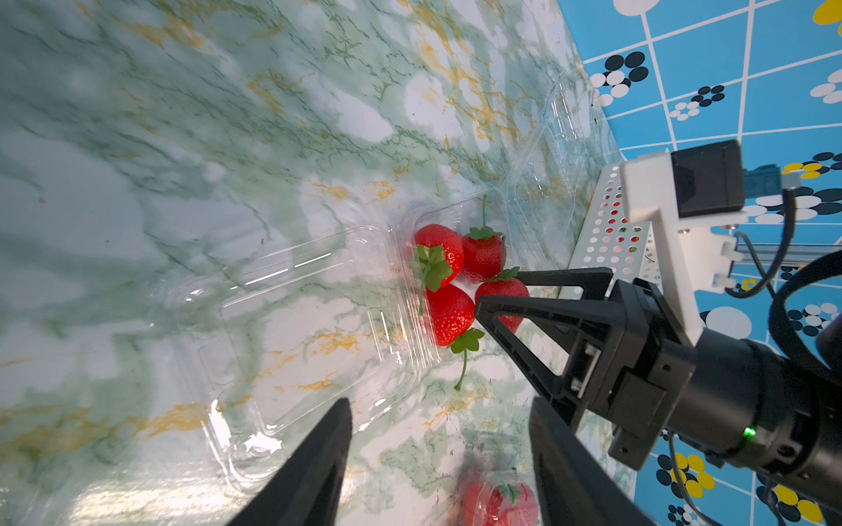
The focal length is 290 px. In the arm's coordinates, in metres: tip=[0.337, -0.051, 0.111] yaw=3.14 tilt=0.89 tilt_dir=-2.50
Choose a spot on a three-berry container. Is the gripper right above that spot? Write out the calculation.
Three-berry container: at (296, 329)
Where the gripper would land: (312, 346)
Error right in the picture: about -0.009 m
Error up in the picture: about 0.010 m
Picture right, in the arm's axes = (cos(yaw), sin(yaw)) = (cos(3.14), sin(3.14)) = (-1.000, 0.002)
Picture up, in the arm's axes = (-sin(yaw), cos(yaw)) = (-0.002, -1.000)
Move = error right * picture right + error up * picture up = -0.009 * (-1.000, 0.002) + 0.010 * (-0.002, -1.000) = (0.009, -0.010) m
Goal = tip + move = (0.337, -0.051) + (0.009, -0.010) = (0.346, -0.061) m
Length of the move = sqrt(0.009^2 + (-0.010)^2) = 0.013 m
Lined up (within 0.02 m)? 0.013 < 0.02, so yes
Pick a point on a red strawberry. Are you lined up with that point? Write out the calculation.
Red strawberry: at (448, 236)
Where the gripper would land: (312, 346)
Error right in the picture: about 0.075 m
Error up in the picture: about 0.059 m
Picture right, in the arm's axes = (cos(yaw), sin(yaw)) = (cos(3.14), sin(3.14)) = (-1.000, 0.002)
Picture up, in the arm's axes = (-sin(yaw), cos(yaw)) = (-0.002, -1.000)
Move = error right * picture right + error up * picture up = 0.075 * (-1.000, 0.002) + 0.059 * (-0.002, -1.000) = (-0.075, -0.059) m
Goal = tip + move = (0.337, -0.051) + (-0.075, -0.059) = (0.262, -0.110) m
Length of the move = sqrt((-0.075)^2 + (-0.059)^2) = 0.095 m
Lined up (within 0.02 m)? 0.095 >= 0.02, so no
